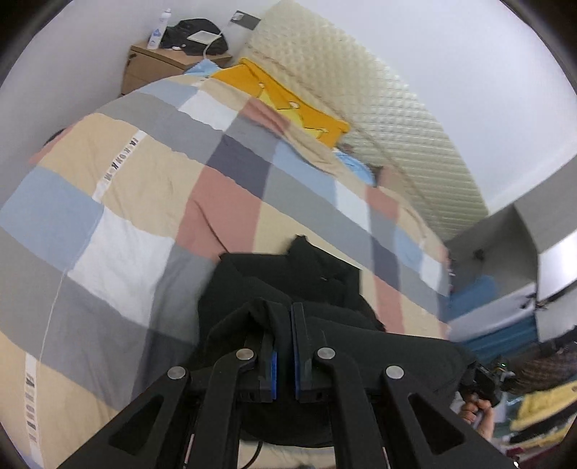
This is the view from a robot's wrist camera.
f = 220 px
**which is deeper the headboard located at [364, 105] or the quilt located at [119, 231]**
headboard

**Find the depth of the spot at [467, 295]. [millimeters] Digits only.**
1060

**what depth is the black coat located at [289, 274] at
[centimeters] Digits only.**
45.9

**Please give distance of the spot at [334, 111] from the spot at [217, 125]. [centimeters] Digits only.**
64.9

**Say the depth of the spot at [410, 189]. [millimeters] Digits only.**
1129

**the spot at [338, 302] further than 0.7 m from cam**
no

